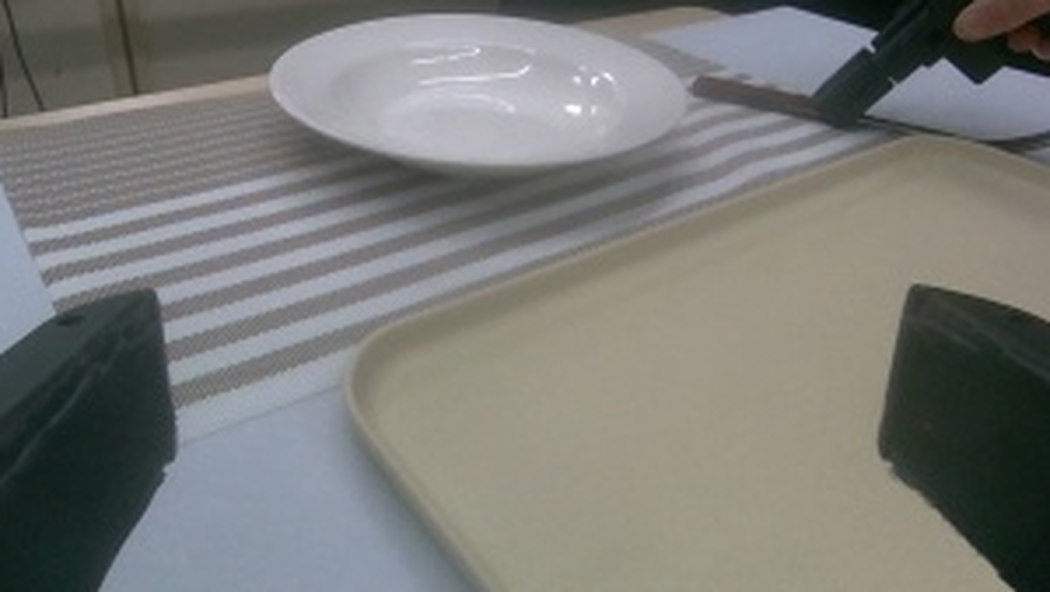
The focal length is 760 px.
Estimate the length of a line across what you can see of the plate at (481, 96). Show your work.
True size ≈ 20.5 cm
Opposite edges: (274, 94), (684, 94)
Size in pixels = 684 − 274 = 410 px
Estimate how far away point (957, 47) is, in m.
0.393
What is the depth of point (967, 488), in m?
0.077
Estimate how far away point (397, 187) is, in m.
0.362
